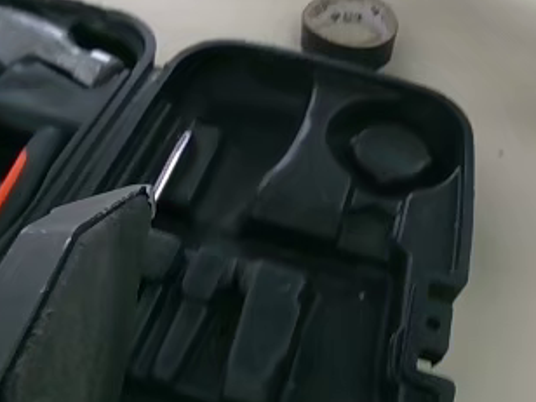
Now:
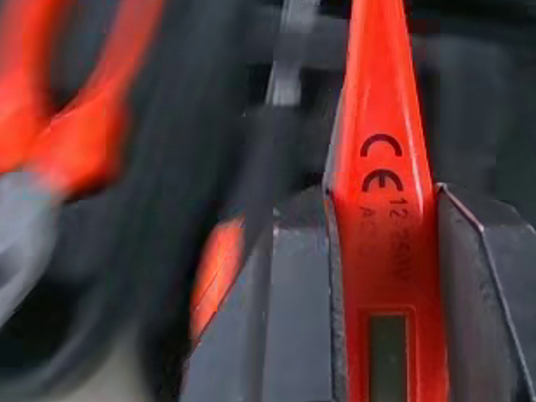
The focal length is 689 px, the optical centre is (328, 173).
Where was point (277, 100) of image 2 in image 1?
hidden
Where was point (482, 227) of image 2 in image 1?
on the gripper
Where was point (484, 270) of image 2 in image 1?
on the gripper
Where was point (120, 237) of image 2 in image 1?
out of view
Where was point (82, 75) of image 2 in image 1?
out of view
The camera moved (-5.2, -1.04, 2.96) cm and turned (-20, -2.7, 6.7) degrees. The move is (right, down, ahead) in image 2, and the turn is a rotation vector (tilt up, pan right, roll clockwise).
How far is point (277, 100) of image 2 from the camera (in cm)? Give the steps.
In image 1: hidden, so can't triangulate
Depth by eye ≈ 21.2 cm
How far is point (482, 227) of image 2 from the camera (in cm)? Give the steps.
In image 1: it moves with the camera, so can't triangulate
Depth by eye ≈ 7.9 cm
